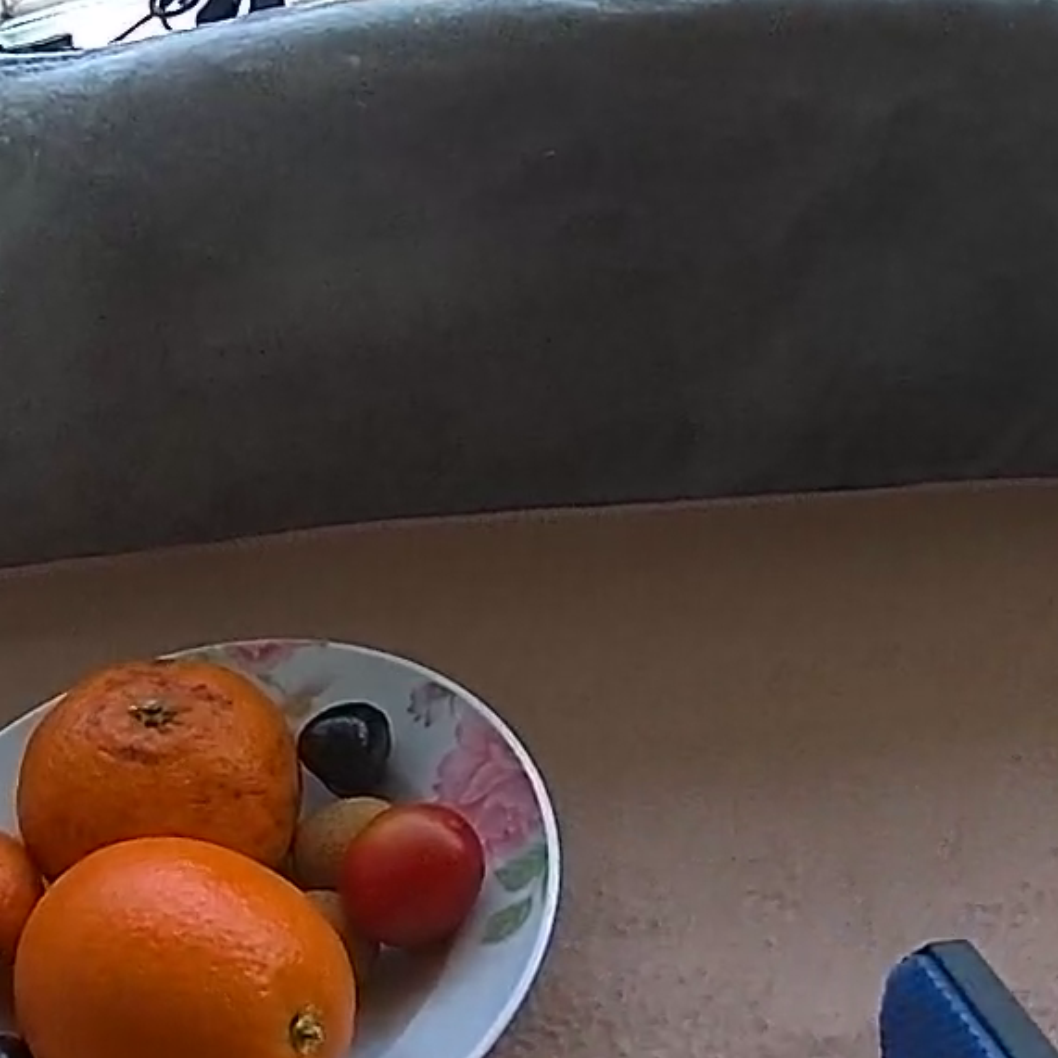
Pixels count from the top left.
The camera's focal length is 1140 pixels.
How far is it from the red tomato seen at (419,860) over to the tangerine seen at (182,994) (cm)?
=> roughly 7 cm
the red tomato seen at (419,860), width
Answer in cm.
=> roughly 3 cm
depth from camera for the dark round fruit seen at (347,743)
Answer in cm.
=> roughly 29 cm
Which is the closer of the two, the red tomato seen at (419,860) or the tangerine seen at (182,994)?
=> the tangerine
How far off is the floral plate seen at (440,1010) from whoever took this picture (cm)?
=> roughly 24 cm
